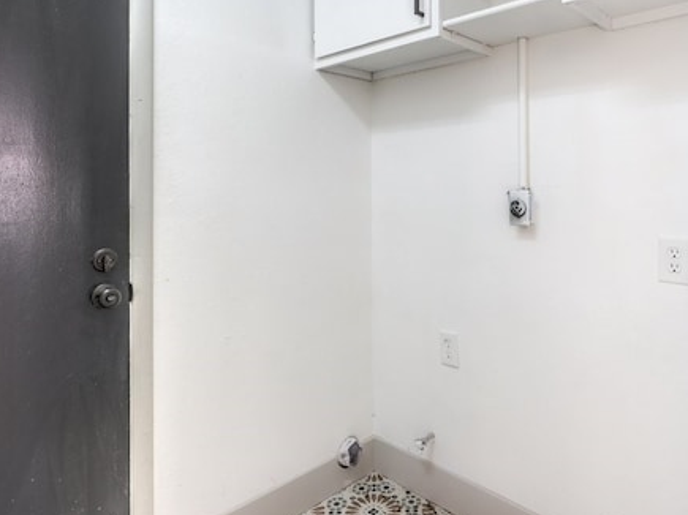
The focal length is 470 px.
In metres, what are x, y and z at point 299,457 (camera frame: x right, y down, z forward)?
(-0.15, 0.74, 1.82)

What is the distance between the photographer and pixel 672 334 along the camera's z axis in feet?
3.89

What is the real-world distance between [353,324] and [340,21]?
1153 mm

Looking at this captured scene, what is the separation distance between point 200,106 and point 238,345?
78 centimetres

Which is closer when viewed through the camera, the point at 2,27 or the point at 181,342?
the point at 2,27

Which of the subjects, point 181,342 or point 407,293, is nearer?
point 181,342

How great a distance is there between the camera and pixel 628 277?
4.13ft

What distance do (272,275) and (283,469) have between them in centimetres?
71

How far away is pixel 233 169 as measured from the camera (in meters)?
1.57

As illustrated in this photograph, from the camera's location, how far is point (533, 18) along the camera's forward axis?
124 centimetres

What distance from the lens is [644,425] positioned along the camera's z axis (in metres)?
1.26

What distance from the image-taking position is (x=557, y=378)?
56.5 inches

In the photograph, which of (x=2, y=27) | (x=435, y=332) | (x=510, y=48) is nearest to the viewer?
(x=2, y=27)

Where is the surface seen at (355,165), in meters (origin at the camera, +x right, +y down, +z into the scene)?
(0.05, -0.38, 1.90)

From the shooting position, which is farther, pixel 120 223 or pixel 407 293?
pixel 407 293

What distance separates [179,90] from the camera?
1.45m

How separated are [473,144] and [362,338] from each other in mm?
920

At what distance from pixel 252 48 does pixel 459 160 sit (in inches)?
31.6

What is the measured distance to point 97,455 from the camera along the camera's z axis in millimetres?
1387

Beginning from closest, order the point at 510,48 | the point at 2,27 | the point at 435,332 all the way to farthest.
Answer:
the point at 2,27, the point at 510,48, the point at 435,332

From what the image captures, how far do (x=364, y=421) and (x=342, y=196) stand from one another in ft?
3.09

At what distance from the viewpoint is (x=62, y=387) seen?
131cm

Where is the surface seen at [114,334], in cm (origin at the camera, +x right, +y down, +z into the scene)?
(-61, 20, 138)
